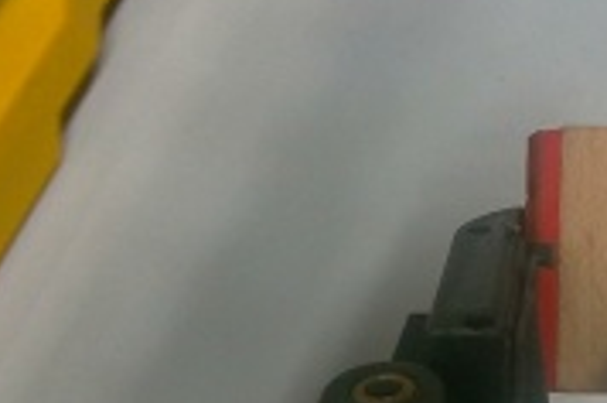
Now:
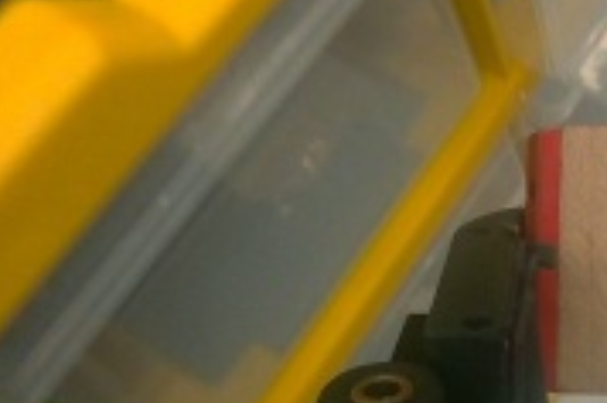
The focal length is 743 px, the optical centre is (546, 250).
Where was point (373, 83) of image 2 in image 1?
out of view
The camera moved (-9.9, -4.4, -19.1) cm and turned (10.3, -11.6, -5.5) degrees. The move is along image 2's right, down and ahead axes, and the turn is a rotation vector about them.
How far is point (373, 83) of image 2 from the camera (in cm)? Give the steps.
Same point in image 1: out of view, so can't triangulate
Depth ~ 15.6 cm
